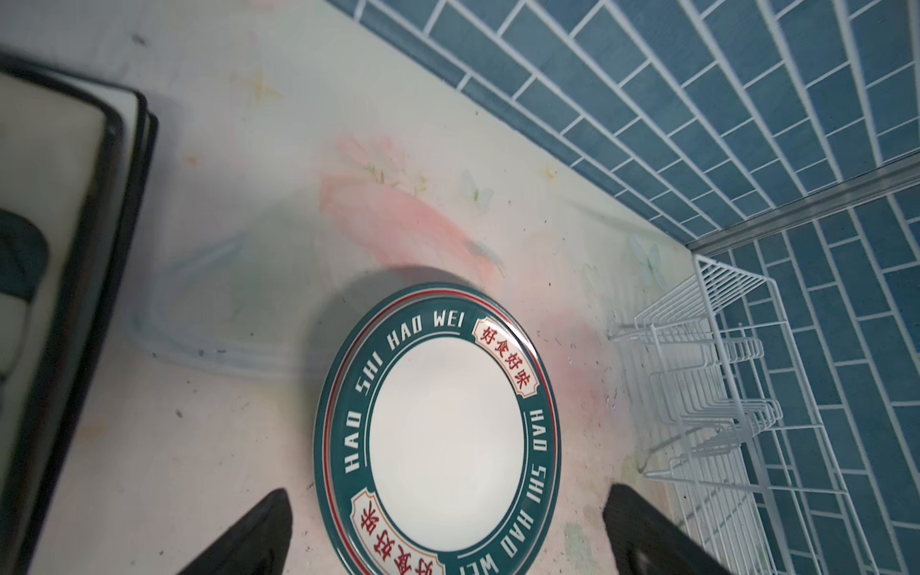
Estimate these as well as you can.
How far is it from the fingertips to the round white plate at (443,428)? around 150 millimeters
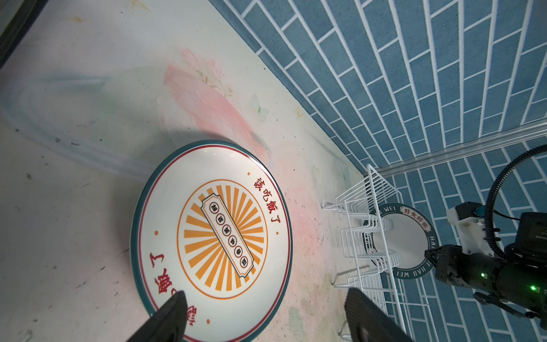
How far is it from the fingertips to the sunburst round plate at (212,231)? around 134 millimeters
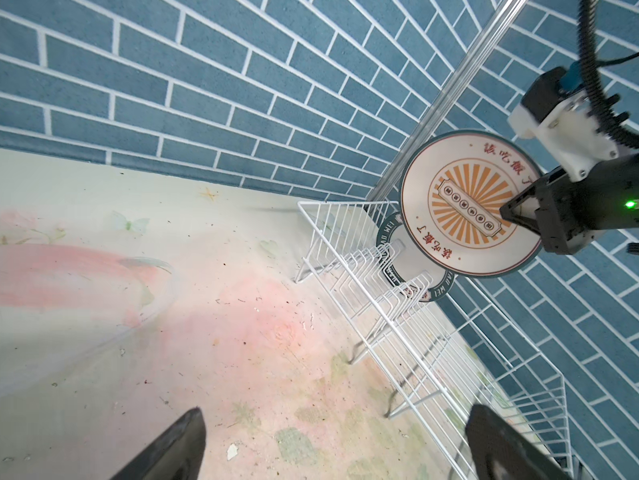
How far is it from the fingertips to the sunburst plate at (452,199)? around 346 millimeters
